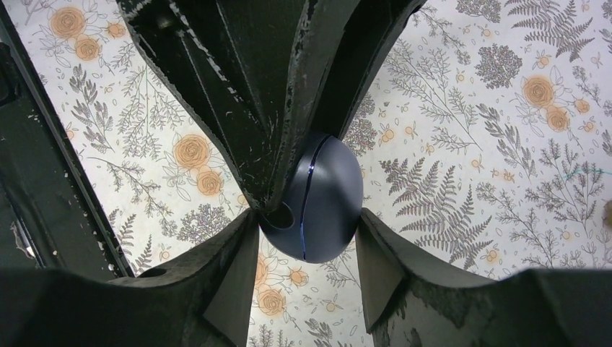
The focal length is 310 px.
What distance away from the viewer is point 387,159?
364 millimetres

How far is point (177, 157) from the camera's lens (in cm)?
35.1

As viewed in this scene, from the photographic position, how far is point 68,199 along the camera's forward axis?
0.338 meters

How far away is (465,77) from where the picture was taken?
0.383 meters

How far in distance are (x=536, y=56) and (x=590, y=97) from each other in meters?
0.084

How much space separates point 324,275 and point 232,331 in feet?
0.860

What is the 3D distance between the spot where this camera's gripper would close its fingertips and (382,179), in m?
0.228

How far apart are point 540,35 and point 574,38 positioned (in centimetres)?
4.6

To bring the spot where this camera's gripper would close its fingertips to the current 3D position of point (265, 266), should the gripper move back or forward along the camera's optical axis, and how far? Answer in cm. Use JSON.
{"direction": "forward", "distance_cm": 19.1}

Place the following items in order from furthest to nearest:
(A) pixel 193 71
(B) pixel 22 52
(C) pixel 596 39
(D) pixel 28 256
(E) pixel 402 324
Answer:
1. (C) pixel 596 39
2. (B) pixel 22 52
3. (D) pixel 28 256
4. (A) pixel 193 71
5. (E) pixel 402 324

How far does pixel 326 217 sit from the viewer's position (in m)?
0.123

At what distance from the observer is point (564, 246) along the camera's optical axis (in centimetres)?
36.2

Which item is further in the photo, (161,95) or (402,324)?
(161,95)

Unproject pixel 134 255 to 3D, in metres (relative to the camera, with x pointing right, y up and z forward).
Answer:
(-0.188, -0.085, 0.335)

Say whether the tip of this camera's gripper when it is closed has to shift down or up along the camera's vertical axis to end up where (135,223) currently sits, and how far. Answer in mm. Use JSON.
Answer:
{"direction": "down", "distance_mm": 33}

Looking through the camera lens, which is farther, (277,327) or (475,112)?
(475,112)

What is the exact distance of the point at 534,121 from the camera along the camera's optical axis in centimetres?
38.0

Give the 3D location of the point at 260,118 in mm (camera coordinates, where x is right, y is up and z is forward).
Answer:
(-16, 19, 100)

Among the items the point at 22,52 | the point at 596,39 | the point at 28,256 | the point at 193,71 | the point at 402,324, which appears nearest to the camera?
the point at 402,324

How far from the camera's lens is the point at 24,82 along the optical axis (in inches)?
13.83

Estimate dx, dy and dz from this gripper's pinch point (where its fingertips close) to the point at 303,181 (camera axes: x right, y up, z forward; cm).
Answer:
(-0.1, 1.7, -3.3)

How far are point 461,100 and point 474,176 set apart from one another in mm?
95

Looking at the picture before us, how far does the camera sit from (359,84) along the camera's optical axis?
0.394 ft

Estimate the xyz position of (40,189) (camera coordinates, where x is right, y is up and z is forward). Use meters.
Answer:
(-0.293, -0.013, 0.337)

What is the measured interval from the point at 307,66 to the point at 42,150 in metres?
0.395

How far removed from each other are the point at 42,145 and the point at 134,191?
0.377 ft

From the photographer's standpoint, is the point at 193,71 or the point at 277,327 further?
the point at 277,327
